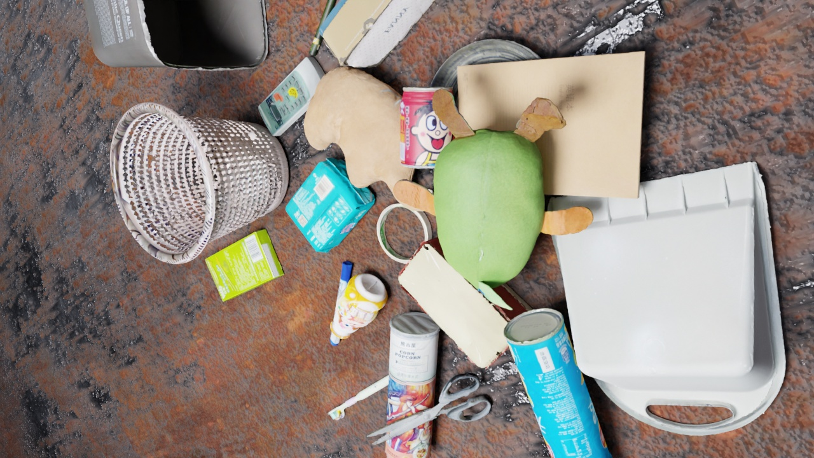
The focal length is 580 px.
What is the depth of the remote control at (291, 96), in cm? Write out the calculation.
Edge pixels: (321, 67), (265, 125)
Actual span across the line of sight ≈ 12.0 cm
Span in the image = √((321 − 265)² + (125 − 67)²) = 81 px
Distance = focal length × actual span ÷ span in the image = 580 × 12.0 ÷ 81 = 85.9 cm
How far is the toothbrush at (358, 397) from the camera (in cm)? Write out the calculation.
Edge pixels: (331, 417), (388, 380)
Actual span across the line of sight ≈ 10.8 cm
Span in the image = √((388 − 331)² + (417 − 380)²) = 68 px
Distance = focal length × actual span ÷ span in the image = 580 × 10.8 ÷ 68 = 92.1 cm
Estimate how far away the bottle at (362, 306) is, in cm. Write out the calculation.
Edge pixels: (377, 277), (336, 337)
Actual span across the line of sight ≈ 10.8 cm
Span in the image = √((377 − 336)² + (337 − 277)²) = 73 px
Distance = focal length × actual span ÷ span in the image = 580 × 10.8 ÷ 73 = 85.8 cm
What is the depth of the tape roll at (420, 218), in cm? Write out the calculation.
Edge pixels: (424, 212), (384, 252)
Actual span across the line of sight ≈ 7.9 cm
Span in the image = √((424 − 384)² + (252 − 212)²) = 57 px
Distance = focal length × actual span ÷ span in the image = 580 × 7.9 ÷ 57 = 80.4 cm
